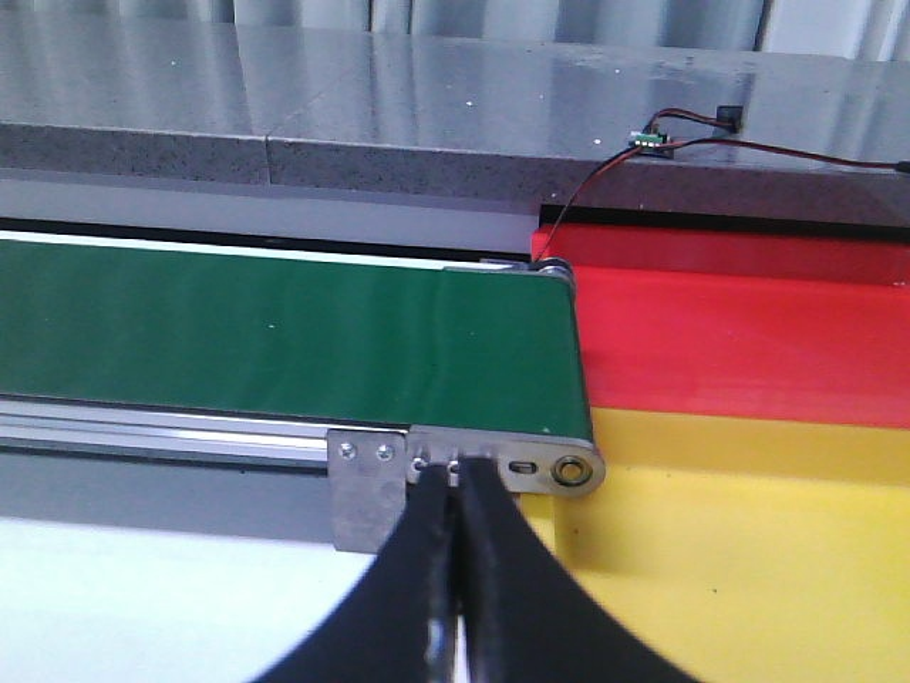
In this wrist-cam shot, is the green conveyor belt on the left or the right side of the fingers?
left
